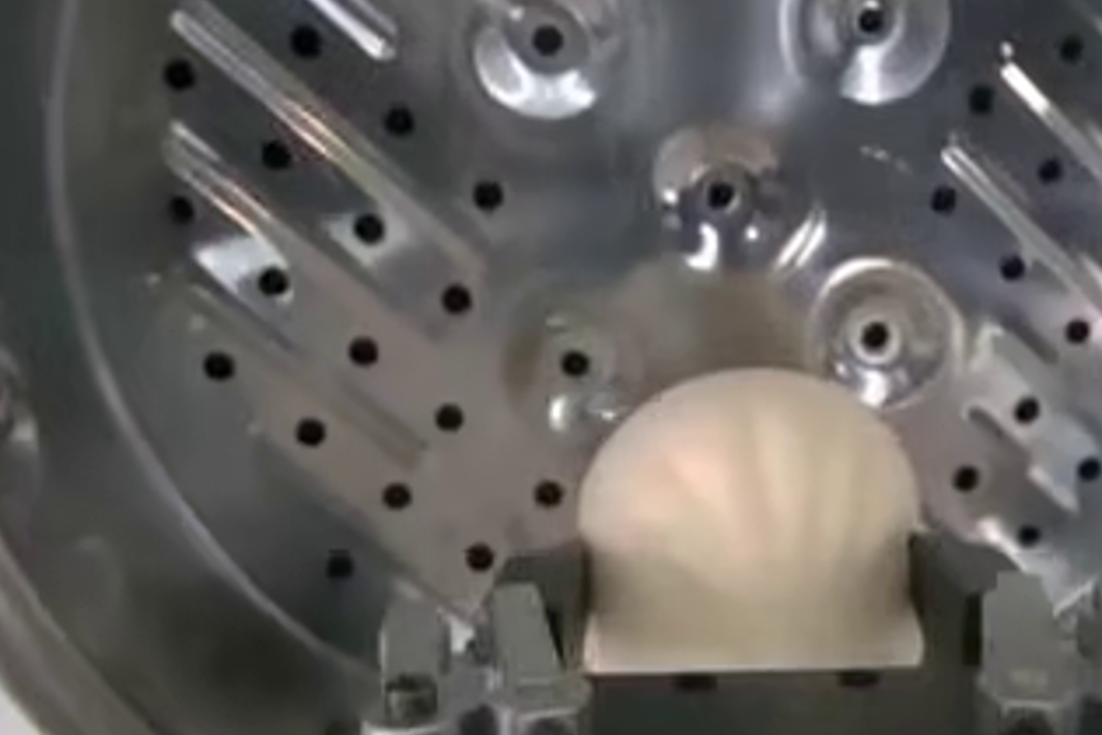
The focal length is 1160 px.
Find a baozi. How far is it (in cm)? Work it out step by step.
Pixel: (753, 509)
Opposite edges: (578, 523), (918, 517)
Apparent span = √((918 − 578)² + (523 − 517)²) = 340 px
Actual span ≈ 7.0 cm
Distance from the camera = focal length × actual span ÷ apparent span = 1160 × 7.0 ÷ 340 = 23.9 cm
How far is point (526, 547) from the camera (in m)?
0.28
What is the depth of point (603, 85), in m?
0.26
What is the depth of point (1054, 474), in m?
0.29
